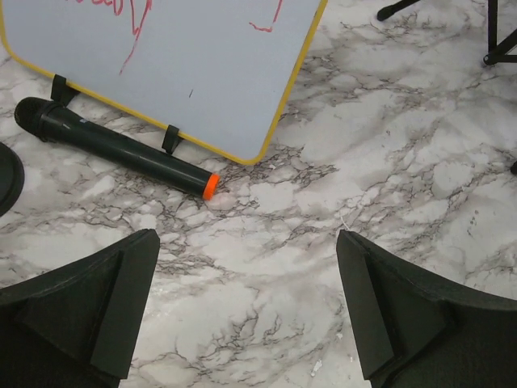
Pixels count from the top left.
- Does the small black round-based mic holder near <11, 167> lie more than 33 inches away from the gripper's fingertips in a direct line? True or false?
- false
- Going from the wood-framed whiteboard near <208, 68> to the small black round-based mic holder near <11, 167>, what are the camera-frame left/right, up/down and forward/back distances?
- 9.1 inches to the left / 4.1 inches down / 0.9 inches forward
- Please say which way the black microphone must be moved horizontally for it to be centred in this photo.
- right
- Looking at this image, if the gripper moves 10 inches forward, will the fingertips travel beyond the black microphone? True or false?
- true
